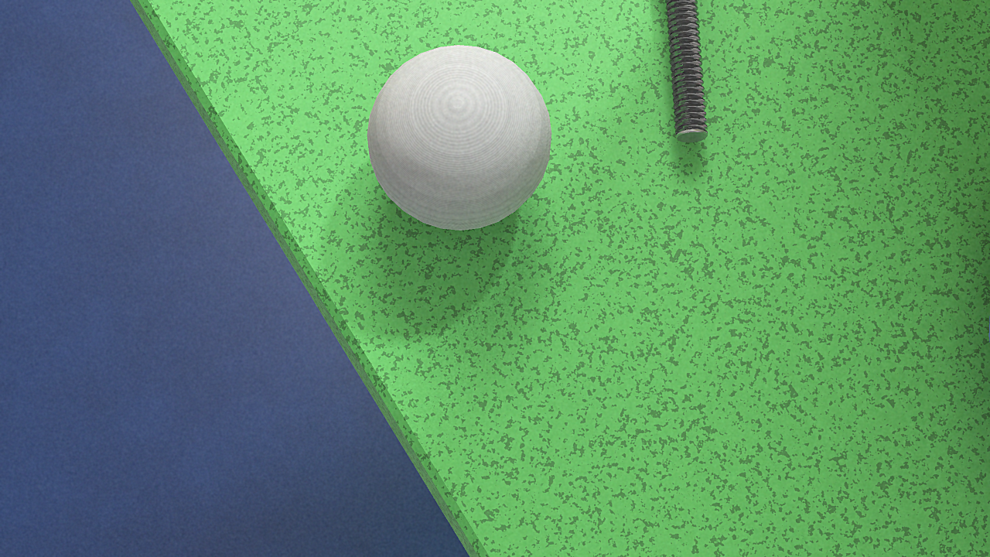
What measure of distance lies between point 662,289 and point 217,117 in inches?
4.58

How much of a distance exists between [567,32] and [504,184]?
6.2cm

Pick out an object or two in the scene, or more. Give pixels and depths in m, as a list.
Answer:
- ball (459, 137): 0.444 m

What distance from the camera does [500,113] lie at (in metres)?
0.447

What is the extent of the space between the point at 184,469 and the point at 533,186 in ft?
2.636

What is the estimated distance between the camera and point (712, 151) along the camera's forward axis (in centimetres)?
48.7

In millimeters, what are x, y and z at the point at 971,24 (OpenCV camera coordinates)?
(118, -63, 497)

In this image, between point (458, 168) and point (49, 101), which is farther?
point (49, 101)

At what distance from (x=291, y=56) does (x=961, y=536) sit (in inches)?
7.77

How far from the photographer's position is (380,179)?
18.09 inches

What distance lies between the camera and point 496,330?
0.475 metres

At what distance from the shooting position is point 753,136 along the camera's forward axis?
0.488 m

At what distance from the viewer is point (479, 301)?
47.7cm

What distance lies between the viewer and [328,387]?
124.0 cm

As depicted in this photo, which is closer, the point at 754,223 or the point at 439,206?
the point at 439,206

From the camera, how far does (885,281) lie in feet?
1.568

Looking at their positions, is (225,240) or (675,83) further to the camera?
(225,240)

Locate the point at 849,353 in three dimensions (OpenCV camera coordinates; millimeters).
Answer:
(84, 18, 473)
